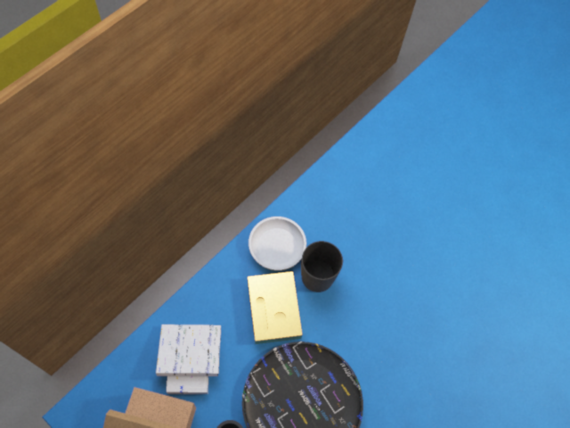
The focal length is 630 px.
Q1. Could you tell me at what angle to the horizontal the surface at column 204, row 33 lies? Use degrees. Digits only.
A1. 90

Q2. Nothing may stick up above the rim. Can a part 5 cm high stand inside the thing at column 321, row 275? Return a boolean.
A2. True

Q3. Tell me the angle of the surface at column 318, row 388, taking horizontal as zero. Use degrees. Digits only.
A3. 0

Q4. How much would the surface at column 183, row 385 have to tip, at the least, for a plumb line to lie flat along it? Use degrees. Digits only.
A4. 90

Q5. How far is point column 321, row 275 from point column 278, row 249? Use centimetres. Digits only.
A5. 9

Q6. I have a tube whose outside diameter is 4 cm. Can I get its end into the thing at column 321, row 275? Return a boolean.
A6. True

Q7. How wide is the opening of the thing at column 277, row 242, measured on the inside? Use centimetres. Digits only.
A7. 10

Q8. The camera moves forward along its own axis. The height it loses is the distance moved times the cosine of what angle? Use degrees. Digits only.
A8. 25

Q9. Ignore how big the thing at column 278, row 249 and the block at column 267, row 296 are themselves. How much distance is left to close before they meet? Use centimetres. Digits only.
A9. 1

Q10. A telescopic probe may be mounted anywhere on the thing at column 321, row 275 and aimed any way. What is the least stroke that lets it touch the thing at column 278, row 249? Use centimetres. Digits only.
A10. 1

